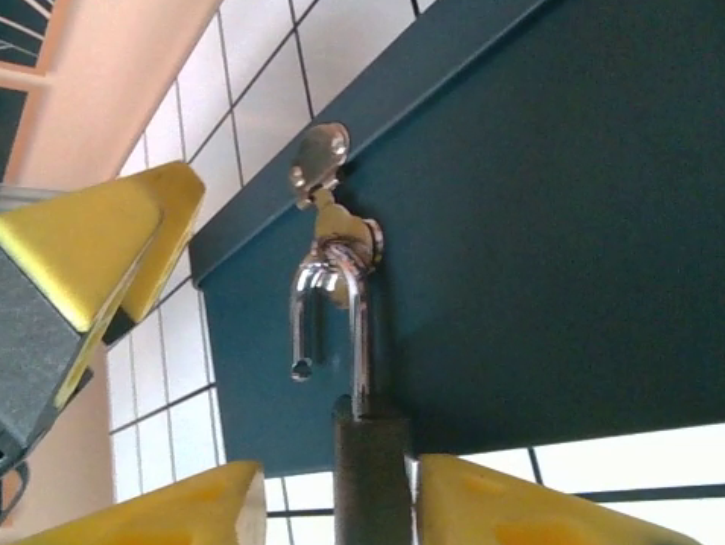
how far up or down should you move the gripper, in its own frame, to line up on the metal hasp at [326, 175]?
Up by 1.3 inches
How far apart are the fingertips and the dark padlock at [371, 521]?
0.3 inches
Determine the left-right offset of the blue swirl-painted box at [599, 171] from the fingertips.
Right by 1.4 inches
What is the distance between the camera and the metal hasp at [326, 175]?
5.0 inches
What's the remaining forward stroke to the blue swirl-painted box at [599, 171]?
0.5 inches
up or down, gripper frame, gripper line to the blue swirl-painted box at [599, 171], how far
Up by 1.9 inches
